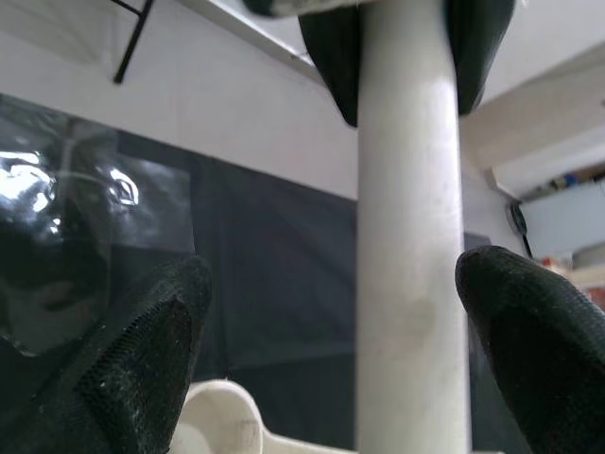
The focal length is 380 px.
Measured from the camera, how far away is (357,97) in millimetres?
124

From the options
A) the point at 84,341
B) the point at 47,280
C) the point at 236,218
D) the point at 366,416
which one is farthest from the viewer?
the point at 236,218

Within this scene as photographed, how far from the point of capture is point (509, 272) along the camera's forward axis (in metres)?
0.08

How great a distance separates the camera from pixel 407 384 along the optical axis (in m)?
0.10

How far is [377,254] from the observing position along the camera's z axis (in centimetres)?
10.8

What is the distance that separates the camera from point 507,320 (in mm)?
75

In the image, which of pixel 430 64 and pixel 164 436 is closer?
pixel 164 436

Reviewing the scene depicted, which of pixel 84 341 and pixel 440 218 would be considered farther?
pixel 440 218

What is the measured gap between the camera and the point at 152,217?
0.767 feet

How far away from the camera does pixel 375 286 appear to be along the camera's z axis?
0.11 metres

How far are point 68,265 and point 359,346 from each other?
0.518 ft

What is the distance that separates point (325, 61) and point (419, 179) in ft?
0.15

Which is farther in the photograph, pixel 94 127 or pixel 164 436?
pixel 94 127

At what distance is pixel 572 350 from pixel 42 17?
1.20m

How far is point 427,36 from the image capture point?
0.11 meters

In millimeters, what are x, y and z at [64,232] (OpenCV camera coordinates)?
(-123, 5, 196)

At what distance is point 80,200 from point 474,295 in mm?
201

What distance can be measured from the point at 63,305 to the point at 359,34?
0.585 feet

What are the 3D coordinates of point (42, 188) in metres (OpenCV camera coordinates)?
(-0.134, -0.017, 0.195)

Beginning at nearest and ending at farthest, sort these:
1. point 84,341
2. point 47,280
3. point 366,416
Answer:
point 84,341
point 366,416
point 47,280

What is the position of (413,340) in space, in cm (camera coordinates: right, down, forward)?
(2.9, 3.1, 10.1)

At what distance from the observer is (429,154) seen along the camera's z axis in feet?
0.36

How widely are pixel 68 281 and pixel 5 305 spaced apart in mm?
26
